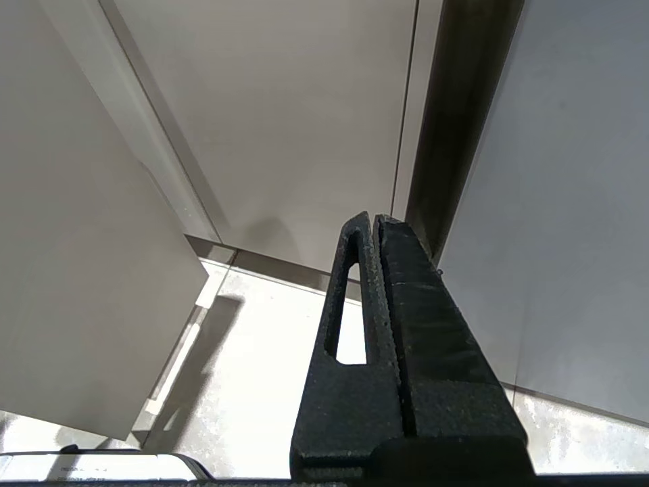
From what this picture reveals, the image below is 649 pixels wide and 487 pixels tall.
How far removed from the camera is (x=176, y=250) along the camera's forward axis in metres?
0.689

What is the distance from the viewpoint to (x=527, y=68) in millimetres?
260

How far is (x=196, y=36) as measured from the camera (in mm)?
432

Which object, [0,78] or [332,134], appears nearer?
[0,78]

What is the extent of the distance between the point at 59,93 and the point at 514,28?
1.297 ft

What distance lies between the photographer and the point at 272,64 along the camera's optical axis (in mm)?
430

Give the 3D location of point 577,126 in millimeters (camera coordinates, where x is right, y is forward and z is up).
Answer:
(167, 278, 77)

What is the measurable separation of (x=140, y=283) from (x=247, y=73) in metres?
0.332

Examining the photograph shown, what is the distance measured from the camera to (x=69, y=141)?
440 millimetres

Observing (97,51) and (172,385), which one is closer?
(97,51)

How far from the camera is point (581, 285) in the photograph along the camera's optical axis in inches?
16.22

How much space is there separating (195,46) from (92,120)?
0.132m

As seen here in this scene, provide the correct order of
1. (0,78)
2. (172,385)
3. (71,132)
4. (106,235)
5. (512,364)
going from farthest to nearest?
(172,385) > (512,364) > (106,235) > (71,132) > (0,78)

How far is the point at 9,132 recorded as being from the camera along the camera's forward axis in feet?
1.235

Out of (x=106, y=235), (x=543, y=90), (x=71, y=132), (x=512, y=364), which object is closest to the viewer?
(x=543, y=90)

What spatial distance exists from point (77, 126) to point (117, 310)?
0.245m

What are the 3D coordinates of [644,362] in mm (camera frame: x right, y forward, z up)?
(378, 492, -141)

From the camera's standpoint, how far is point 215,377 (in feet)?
2.745

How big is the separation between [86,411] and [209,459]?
0.976 ft

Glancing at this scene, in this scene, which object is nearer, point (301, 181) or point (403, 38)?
point (403, 38)

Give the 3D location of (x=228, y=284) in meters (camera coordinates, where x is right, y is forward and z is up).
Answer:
(-0.199, 0.916, -0.086)

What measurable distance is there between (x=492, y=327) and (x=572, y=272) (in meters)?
0.173

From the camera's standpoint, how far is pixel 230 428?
0.798m
